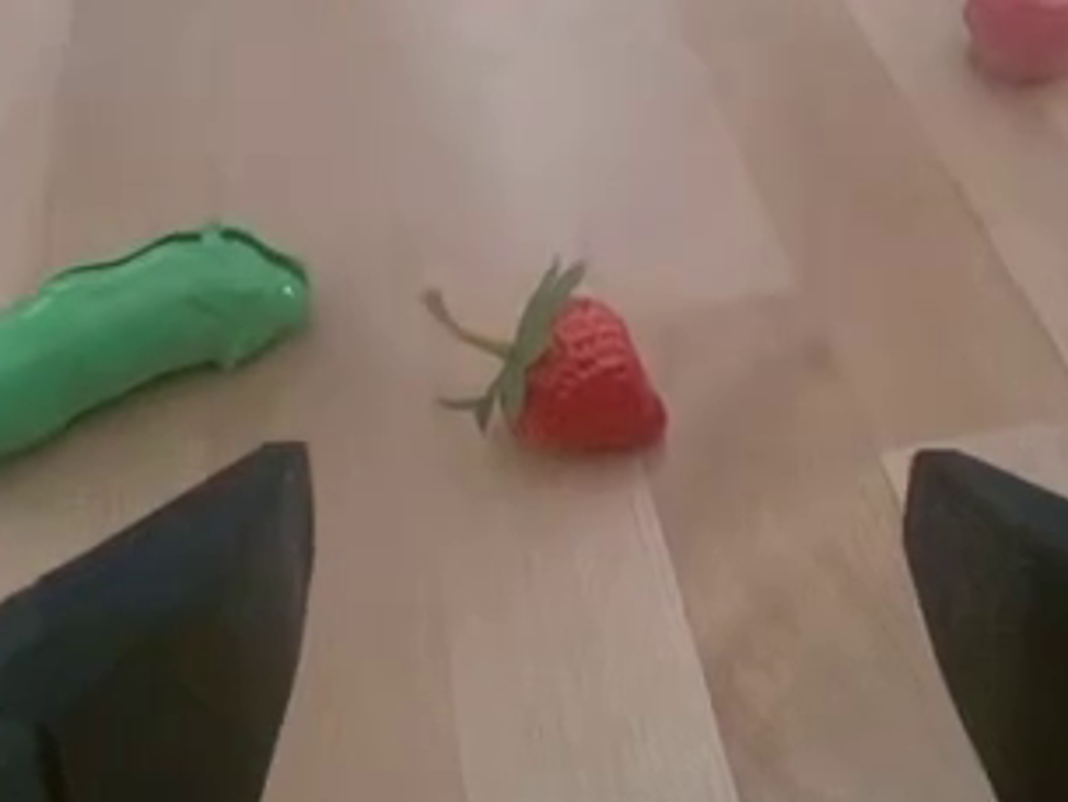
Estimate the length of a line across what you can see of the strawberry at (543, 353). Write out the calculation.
Physical size ≈ 3.5 cm
Edge pixels: (533, 293), (561, 451)
Apparent size = √((561 - 533)² + (451 - 293)²) = 160 px
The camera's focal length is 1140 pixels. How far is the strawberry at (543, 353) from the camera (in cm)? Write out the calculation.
Distance from the camera = focal length × physical size / apparent size = 1140 × 3.5 / 160 = 24.9 cm
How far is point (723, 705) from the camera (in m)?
0.20
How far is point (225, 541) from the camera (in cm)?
8.1
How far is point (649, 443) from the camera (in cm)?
24.3
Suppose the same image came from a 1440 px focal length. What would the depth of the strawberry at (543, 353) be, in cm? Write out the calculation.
Distance from the camera = focal length × physical size / apparent size = 1440 × 3.5 / 160 = 31.5 cm
